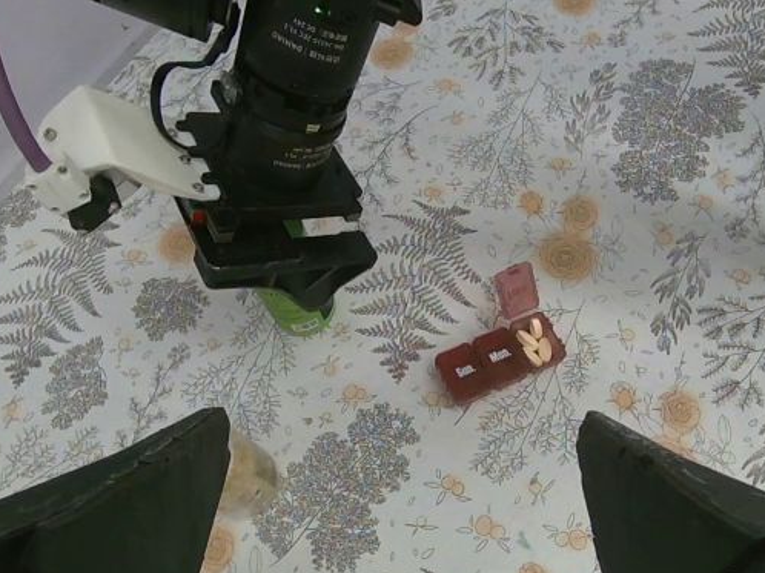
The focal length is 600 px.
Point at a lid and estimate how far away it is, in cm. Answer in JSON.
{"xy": [515, 281], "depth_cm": 41.1}
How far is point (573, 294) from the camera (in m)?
0.454
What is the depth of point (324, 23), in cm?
24.0
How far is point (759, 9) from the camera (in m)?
0.542
